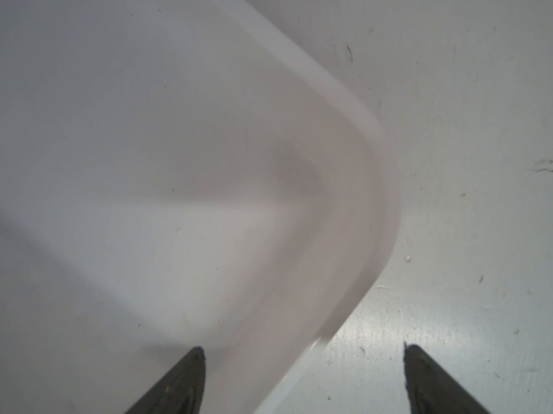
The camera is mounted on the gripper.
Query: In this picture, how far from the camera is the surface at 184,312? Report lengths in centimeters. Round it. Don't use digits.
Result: Nineteen centimetres
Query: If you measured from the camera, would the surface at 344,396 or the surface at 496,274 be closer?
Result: The surface at 496,274
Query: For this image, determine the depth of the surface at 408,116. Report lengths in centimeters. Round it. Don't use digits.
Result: Fifteen centimetres
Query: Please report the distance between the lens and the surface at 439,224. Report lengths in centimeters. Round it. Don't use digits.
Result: Fifteen centimetres
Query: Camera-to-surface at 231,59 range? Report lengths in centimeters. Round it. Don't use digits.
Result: Seventeen centimetres
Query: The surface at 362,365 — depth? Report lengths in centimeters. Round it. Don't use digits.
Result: Seventeen centimetres
